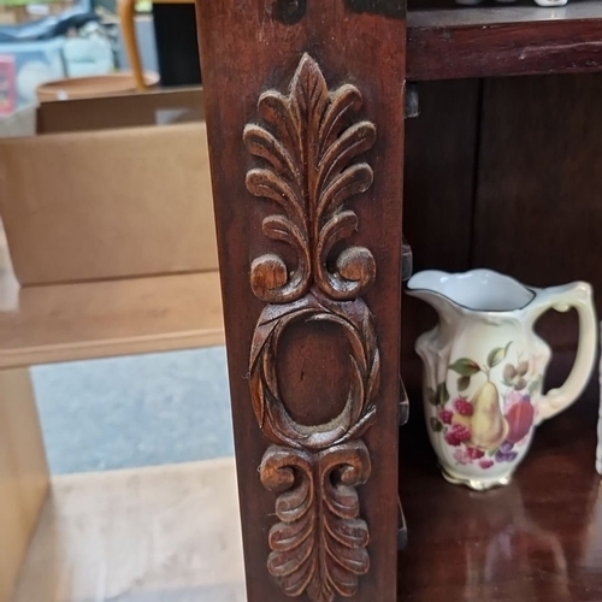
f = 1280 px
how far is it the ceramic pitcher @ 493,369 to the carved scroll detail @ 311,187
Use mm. About 274 mm.
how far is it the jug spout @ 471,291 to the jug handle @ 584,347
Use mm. About 94 mm.
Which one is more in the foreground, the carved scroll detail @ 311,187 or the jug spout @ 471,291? Closer: the carved scroll detail
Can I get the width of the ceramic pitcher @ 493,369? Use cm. Around 12.3 cm, I'd say.
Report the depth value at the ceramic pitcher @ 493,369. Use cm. 91.5 cm, roughly.
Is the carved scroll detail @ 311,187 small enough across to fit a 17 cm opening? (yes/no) yes
